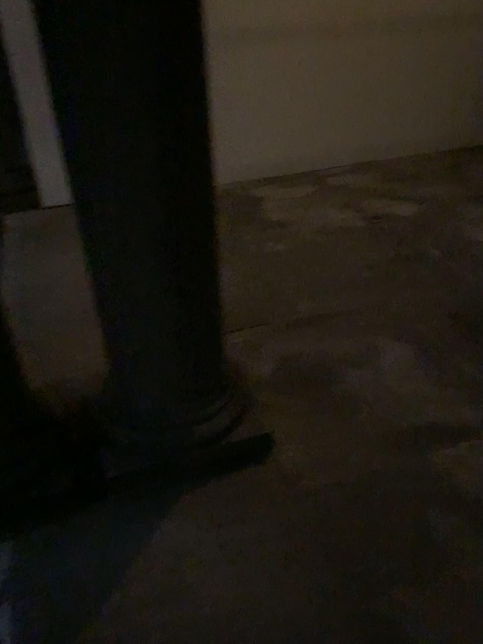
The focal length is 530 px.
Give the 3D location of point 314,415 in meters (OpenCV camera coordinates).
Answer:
(0.29, 0.39, 2.08)

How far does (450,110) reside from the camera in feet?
15.4

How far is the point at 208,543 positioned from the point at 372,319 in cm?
143

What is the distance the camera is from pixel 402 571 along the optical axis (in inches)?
59.6

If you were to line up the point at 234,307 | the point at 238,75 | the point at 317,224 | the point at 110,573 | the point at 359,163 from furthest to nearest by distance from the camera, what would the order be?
the point at 359,163, the point at 238,75, the point at 317,224, the point at 234,307, the point at 110,573

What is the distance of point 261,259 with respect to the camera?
3.25 m

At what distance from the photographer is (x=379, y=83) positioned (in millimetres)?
4480

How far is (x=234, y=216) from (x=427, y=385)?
83.1 inches

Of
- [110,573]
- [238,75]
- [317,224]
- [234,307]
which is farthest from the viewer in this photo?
[238,75]

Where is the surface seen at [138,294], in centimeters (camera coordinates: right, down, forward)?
(-30, -6, 157)

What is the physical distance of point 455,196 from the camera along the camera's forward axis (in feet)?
13.0

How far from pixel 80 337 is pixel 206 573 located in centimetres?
133

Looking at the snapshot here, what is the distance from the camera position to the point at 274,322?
265 cm

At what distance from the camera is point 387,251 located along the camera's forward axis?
3.28m

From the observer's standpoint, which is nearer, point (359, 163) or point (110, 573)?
point (110, 573)

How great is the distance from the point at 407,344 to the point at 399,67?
305 cm

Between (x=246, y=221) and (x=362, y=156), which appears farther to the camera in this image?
(x=362, y=156)

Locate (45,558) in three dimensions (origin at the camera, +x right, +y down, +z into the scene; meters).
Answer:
(-0.59, 0.73, 1.61)

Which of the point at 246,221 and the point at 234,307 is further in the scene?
the point at 246,221

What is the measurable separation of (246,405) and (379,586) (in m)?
0.75

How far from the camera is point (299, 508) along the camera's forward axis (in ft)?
5.63

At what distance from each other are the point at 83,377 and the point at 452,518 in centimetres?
150

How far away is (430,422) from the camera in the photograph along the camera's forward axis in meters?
2.00
